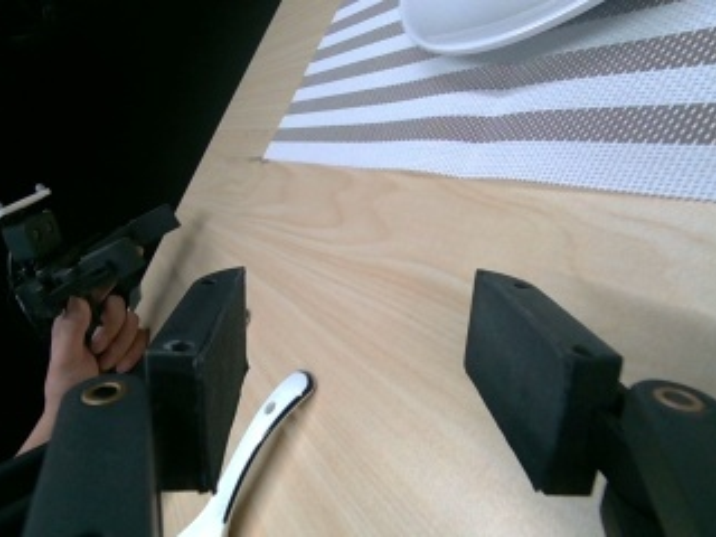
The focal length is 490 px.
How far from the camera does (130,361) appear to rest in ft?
1.312

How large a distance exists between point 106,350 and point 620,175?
385mm

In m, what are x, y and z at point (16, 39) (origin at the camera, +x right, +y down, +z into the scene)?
(-0.643, -0.434, 0.852)

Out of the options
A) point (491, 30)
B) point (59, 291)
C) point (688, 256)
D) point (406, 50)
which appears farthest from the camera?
point (59, 291)

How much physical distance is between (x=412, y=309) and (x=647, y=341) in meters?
0.078

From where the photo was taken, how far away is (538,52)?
18.3cm

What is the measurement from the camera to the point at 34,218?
353 millimetres

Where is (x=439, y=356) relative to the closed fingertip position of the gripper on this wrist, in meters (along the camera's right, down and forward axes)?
(0.028, 0.022, 0.049)

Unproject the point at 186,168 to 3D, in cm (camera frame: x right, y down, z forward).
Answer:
(-40.6, -23.6, 111.6)

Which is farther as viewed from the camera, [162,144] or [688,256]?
[162,144]

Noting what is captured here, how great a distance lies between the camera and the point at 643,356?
11.6 cm

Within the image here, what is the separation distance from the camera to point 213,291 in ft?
0.303

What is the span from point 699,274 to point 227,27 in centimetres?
116.6

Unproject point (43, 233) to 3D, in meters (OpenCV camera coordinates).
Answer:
(-0.248, -0.027, 0.360)

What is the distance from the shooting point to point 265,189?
34.3 centimetres

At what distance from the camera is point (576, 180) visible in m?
0.149

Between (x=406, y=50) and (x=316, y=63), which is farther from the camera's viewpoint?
(x=316, y=63)

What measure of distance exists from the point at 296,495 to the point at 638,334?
13.4cm

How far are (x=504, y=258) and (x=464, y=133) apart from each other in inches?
2.51

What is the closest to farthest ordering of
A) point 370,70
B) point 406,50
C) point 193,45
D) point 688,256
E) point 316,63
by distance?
point 688,256 < point 406,50 < point 370,70 < point 316,63 < point 193,45

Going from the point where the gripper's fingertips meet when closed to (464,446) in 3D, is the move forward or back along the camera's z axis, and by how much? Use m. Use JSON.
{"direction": "forward", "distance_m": 0.029}

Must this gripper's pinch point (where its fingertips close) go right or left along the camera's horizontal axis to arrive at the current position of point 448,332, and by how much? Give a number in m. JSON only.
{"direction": "right", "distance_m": 0.032}

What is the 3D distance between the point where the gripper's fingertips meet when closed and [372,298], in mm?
88

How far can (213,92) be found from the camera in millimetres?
1100

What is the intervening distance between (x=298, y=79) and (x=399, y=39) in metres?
0.129

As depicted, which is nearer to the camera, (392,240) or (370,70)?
(392,240)

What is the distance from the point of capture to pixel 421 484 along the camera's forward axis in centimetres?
14.8
